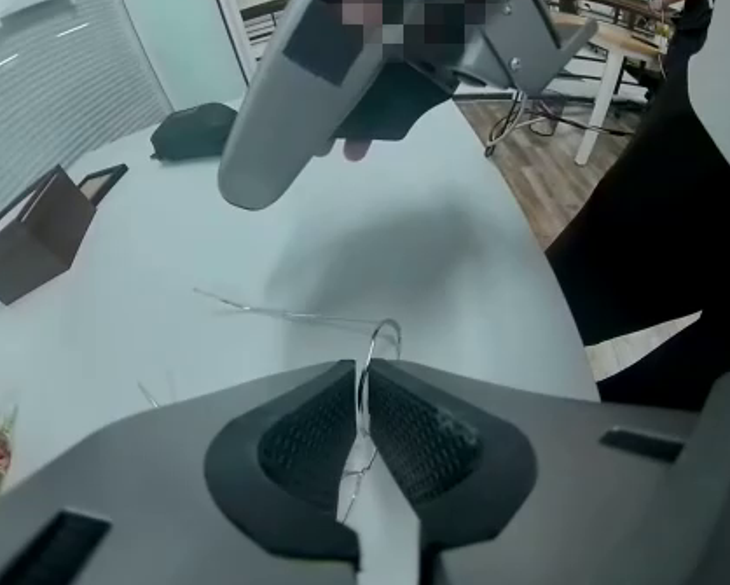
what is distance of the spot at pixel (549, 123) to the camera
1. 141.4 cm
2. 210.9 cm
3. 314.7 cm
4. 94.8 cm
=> 1.
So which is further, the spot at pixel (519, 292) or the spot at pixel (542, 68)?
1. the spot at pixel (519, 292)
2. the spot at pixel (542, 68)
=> 1.
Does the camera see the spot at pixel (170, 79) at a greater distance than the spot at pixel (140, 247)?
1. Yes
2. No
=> 1.
